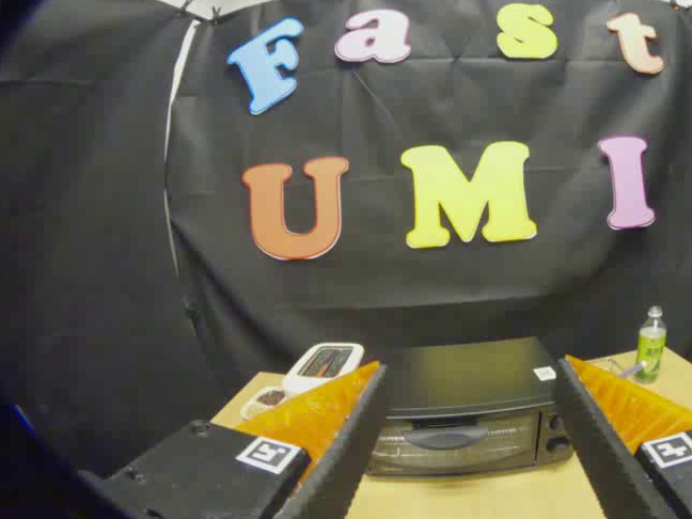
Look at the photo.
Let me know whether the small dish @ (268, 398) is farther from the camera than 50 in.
No
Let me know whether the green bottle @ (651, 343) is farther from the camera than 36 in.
No
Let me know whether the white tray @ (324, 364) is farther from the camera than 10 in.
Yes
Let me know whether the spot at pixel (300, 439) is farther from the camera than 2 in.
Yes
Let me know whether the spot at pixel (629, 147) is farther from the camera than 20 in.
Yes
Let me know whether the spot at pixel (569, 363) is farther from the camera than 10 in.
No
